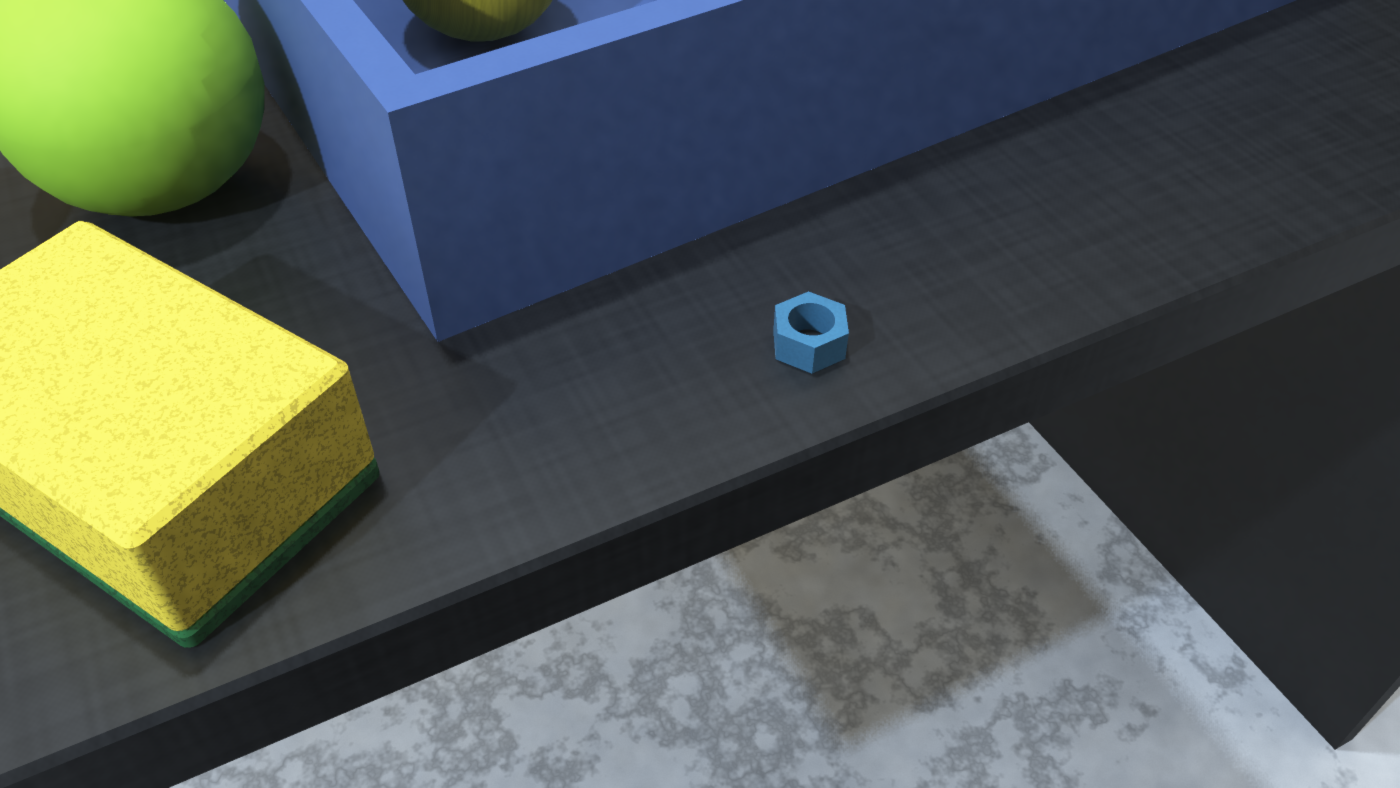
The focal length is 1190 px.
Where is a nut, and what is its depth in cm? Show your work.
Pixel: (815, 319)
Edge pixels: (773, 332), (848, 332)
Size in pixels = 848 − 773 = 75 px
True size ≈ 2.0 cm
Depth = focal length × true size ÷ size in pixels = 1190 × 2.0 ÷ 75 = 31.7 cm
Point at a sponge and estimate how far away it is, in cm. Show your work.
Pixel: (165, 431)
Edge pixels: (58, 556), (238, 304)
Size in pixels = √((238 − 58)² + (556 − 304)²) = 310 px
True size ≈ 7.0 cm
Depth = focal length × true size ÷ size in pixels = 1190 × 7.0 ÷ 310 = 26.9 cm
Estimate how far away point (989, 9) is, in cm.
36.7
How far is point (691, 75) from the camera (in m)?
0.319
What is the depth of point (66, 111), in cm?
31.6
